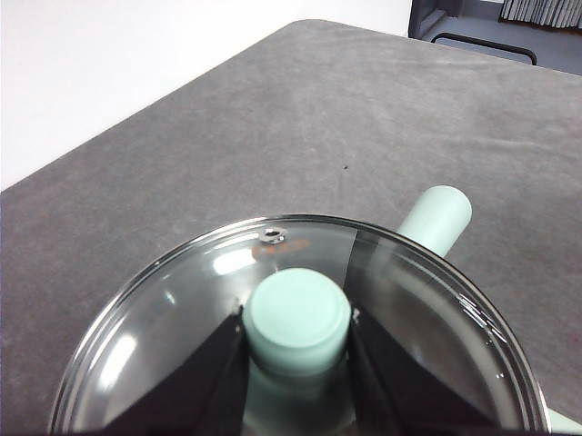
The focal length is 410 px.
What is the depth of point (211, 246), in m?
0.191
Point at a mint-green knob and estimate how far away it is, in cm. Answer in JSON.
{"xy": [296, 315], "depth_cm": 11.1}
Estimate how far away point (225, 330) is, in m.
0.102
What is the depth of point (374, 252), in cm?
19.6
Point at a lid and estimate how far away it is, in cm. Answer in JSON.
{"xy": [168, 309], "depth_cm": 17.8}
